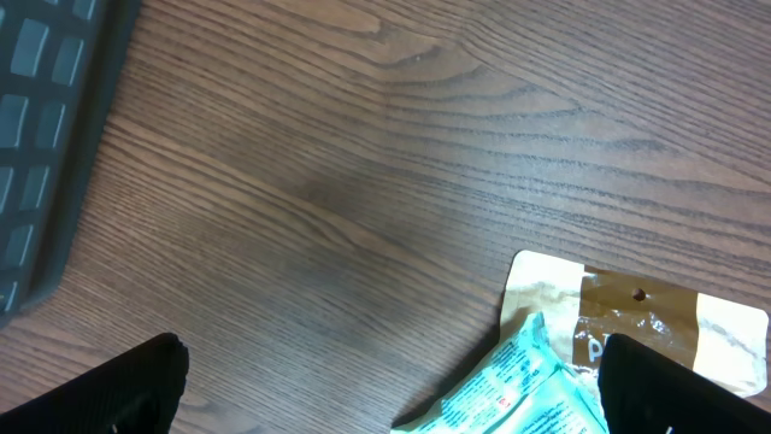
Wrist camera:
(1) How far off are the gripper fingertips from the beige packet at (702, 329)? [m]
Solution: 0.243 metres
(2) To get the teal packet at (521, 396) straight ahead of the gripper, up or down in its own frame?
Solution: Down
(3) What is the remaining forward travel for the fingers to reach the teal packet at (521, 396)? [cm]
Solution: 8.5 centimetres
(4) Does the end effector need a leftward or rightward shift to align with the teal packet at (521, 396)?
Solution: Right
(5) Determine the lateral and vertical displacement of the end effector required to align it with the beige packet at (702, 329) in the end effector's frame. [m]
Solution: 0.195 metres right, 0.093 metres down
